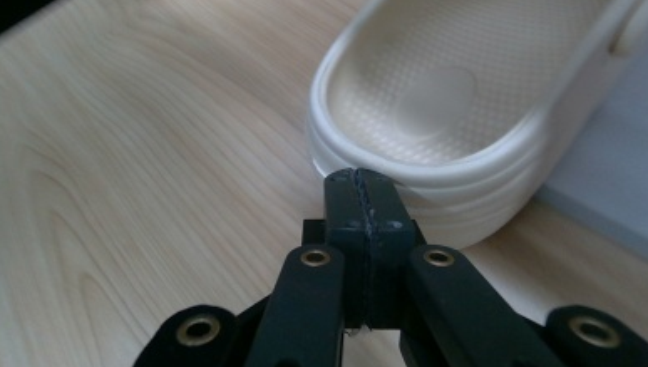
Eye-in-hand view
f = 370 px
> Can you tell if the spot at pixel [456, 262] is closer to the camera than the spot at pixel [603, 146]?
Yes.
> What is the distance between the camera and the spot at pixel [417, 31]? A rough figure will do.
167 millimeters.
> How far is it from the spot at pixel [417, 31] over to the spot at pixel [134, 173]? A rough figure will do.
166 millimeters.
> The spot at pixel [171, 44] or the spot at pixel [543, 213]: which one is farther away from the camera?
The spot at pixel [171, 44].
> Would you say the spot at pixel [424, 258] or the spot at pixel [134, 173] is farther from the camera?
The spot at pixel [134, 173].
